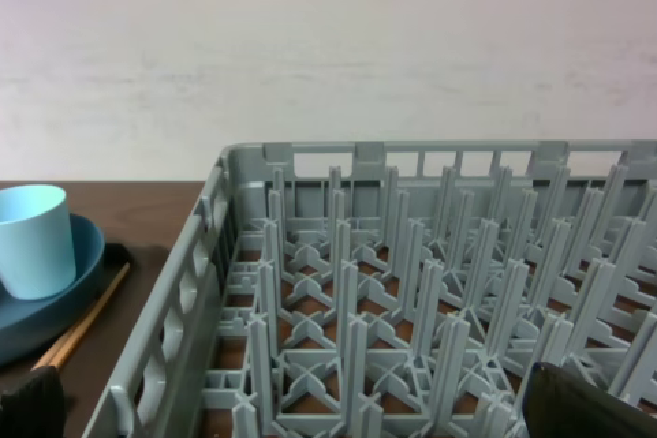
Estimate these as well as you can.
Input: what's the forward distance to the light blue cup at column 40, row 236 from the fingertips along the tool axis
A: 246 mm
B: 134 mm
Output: A
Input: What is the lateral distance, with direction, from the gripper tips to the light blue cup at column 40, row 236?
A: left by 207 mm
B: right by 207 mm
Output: A
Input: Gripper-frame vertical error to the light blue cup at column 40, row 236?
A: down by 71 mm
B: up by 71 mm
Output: A
